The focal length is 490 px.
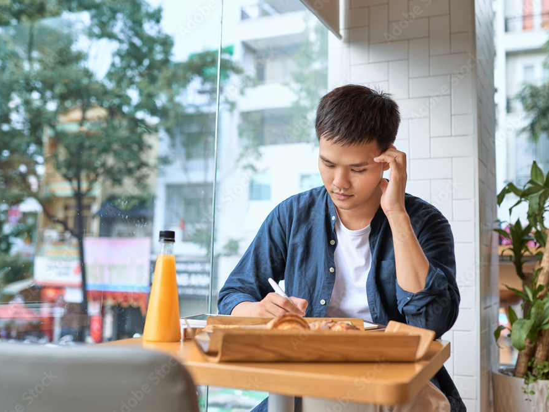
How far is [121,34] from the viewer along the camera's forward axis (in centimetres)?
412

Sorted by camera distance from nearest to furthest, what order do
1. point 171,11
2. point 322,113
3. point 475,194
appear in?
1. point 322,113
2. point 475,194
3. point 171,11

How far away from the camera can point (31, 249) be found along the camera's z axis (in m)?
3.02

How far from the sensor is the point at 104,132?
411 centimetres

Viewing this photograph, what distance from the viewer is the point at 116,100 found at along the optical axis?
163 inches

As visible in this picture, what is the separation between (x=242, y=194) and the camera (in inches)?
152

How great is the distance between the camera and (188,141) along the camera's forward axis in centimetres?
429

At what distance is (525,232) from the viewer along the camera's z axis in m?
2.89

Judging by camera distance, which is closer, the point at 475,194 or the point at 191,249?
the point at 475,194

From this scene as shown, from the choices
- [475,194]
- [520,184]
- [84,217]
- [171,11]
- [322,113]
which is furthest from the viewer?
[520,184]

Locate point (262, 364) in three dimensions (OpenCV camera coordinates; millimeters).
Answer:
(-18, 237, 733)

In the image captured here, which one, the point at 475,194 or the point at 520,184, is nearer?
the point at 475,194

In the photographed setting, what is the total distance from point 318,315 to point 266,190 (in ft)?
7.94

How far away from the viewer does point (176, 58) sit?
14.2 feet

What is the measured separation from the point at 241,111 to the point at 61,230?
1840 mm

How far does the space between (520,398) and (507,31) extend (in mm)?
7154

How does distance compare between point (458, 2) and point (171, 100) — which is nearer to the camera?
point (458, 2)

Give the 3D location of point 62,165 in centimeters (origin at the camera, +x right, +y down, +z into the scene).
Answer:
(-159, -30, 368)

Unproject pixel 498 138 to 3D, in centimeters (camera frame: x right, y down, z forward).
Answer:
(296, -90, 648)

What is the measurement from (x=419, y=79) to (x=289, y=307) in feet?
7.05

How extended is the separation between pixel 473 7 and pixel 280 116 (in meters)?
1.69

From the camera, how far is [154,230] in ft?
11.3

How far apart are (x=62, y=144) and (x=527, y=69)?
22.9 ft
